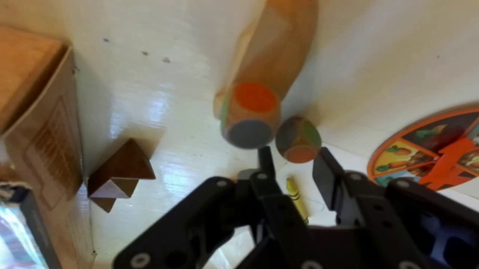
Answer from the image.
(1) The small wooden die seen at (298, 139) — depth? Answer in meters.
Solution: 0.138
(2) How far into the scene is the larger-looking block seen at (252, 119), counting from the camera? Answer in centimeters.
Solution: 9.2
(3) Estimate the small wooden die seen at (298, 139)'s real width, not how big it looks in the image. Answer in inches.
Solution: 1.0
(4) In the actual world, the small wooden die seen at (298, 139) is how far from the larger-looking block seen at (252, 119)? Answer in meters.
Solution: 0.053
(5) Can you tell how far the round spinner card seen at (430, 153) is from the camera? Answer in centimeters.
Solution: 17.4
